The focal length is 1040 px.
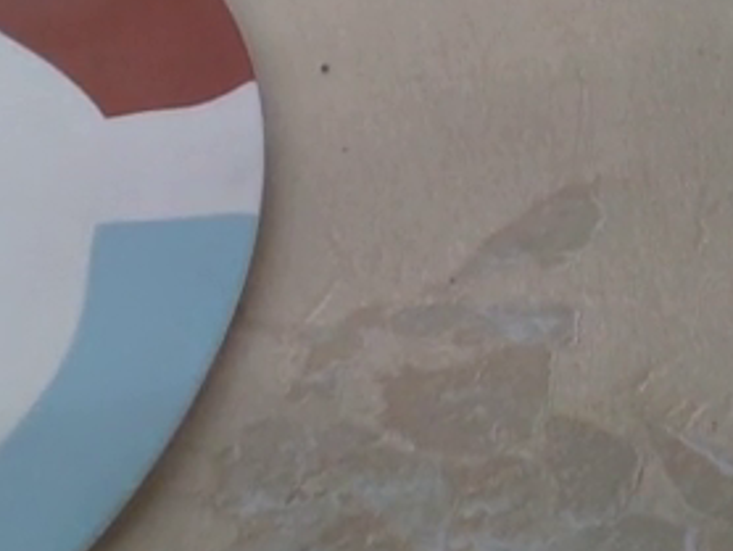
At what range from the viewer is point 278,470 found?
169mm

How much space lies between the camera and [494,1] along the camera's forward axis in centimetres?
23.8

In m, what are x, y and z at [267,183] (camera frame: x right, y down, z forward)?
(-0.020, -0.019, 0.207)

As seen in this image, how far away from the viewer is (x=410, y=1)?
23.9 centimetres

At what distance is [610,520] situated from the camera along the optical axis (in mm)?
162

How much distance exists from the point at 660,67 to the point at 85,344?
13.2 centimetres

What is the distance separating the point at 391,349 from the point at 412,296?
0.012 metres

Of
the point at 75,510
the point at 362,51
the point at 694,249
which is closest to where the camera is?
the point at 75,510

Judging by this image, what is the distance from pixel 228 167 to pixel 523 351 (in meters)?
0.067

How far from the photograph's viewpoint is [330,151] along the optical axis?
212 millimetres

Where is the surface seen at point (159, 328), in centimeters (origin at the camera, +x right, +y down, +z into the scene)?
(-3.6, 0.9, 17.9)

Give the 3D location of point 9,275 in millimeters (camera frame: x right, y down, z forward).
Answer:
(-67, 0, 191)

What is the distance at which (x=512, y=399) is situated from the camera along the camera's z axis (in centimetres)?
17.6

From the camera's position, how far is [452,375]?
0.586 ft

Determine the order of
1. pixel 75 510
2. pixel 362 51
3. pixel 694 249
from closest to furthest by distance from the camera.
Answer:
1. pixel 75 510
2. pixel 694 249
3. pixel 362 51

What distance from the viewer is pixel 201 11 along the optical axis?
0.231m

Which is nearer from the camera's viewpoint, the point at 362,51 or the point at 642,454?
the point at 642,454

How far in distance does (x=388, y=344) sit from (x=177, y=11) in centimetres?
9.9

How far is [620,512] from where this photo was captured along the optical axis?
0.535ft

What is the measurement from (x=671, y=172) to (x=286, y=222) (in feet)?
0.247

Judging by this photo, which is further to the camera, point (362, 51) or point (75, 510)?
point (362, 51)

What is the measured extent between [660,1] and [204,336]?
0.432 ft
